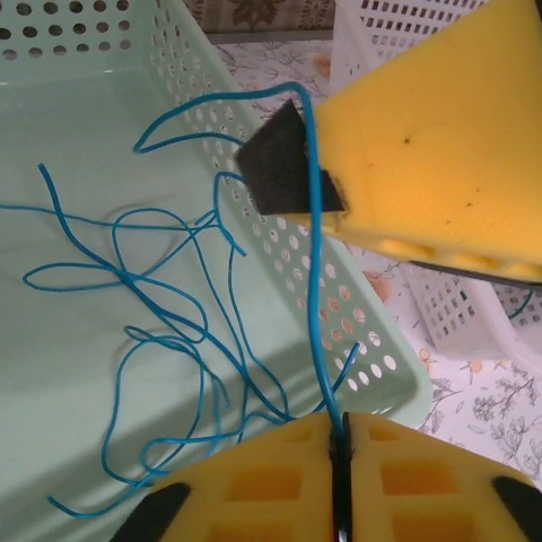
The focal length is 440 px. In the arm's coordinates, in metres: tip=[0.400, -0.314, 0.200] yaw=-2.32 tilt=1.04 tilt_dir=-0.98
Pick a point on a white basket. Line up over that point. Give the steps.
White basket: at (484, 333)
Going straight down, the gripper lands at: (222, 496)
Offset right in the image ≈ 0.123 m
Offset up in the image ≈ 0.078 m
Image right, in the arm's axes = (cos(yaw), sin(yaw)) = (cos(-2.32), sin(-2.32)) = (-0.681, -0.732)
Image up, in the arm's axes = (-sin(yaw), cos(yaw)) = (0.732, -0.681)
Move = offset right × image right + offset up × image up = 0.123 × (-0.681, -0.732) + 0.078 × (0.732, -0.681) = (-0.027, -0.143) m
Target = tip + move = (0.400, -0.314) + (-0.027, -0.143) = (0.373, -0.457) m
Length of the move = √((-0.027)² + (-0.143)²) = 0.146 m
Already lined up (within 0.02 m)? 0.146 ≥ 0.02, so no
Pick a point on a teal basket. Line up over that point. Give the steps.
Teal basket: at (69, 78)
Going straight down, the gripper lands at: (222, 496)
Offset right in the image ≈ -0.145 m
Offset up in the image ≈ 0.264 m
Image right, in the arm's axes = (cos(yaw), sin(yaw)) = (cos(-2.32), sin(-2.32)) = (-0.681, -0.732)
Image up, in the arm's axes = (-sin(yaw), cos(yaw)) = (0.732, -0.681)
Move = offset right × image right + offset up × image up = -0.145 × (-0.681, -0.732) + 0.264 × (0.732, -0.681) = (0.292, -0.074) m
Target = tip + move = (0.400, -0.314) + (0.292, -0.074) = (0.692, -0.388) m
Length of the move = √(0.292² + (-0.074)²) = 0.301 m
Already lined up (within 0.02 m)? 0.301 ≥ 0.02, so no
